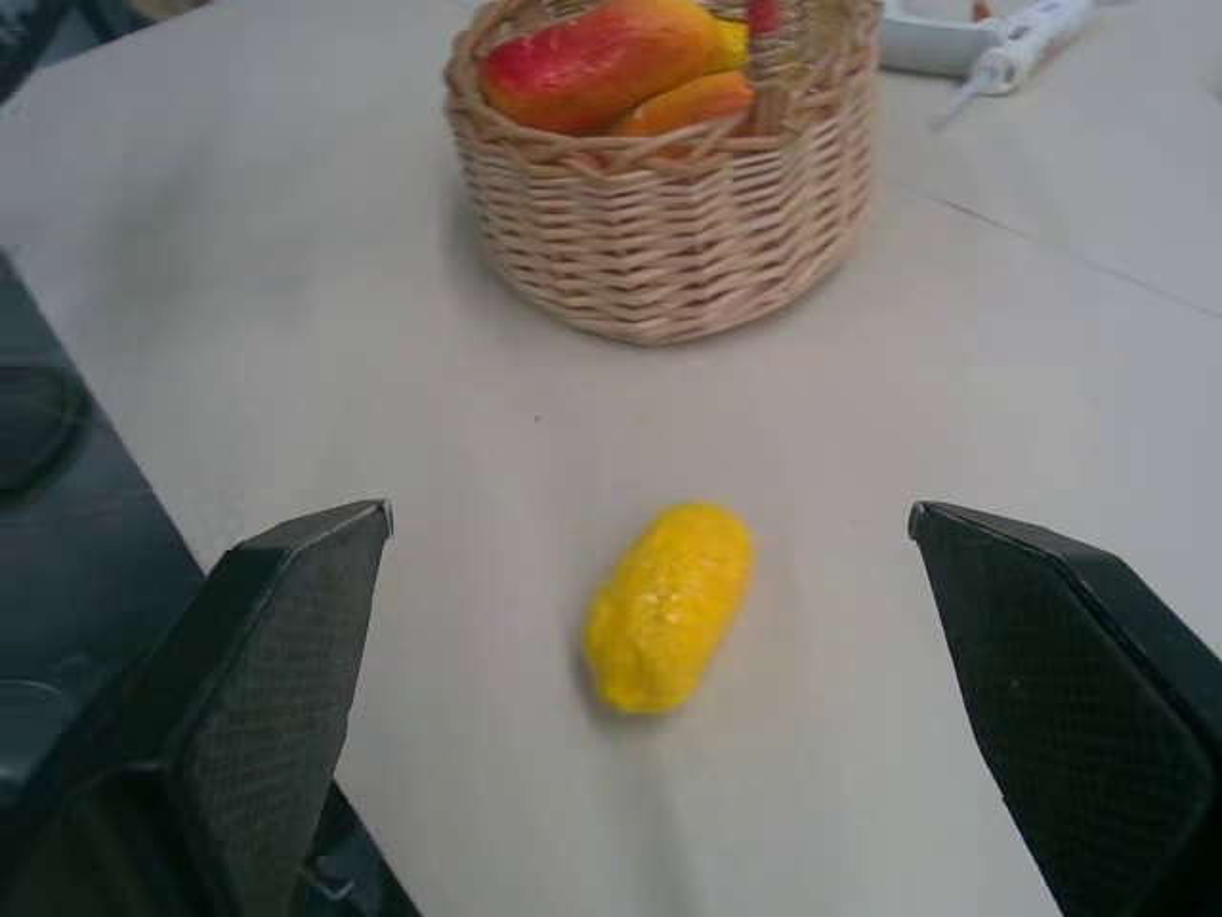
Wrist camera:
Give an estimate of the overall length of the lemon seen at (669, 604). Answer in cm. About 7.5 cm
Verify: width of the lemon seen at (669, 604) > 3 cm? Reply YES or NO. YES
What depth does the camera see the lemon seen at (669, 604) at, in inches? About 9.1 in
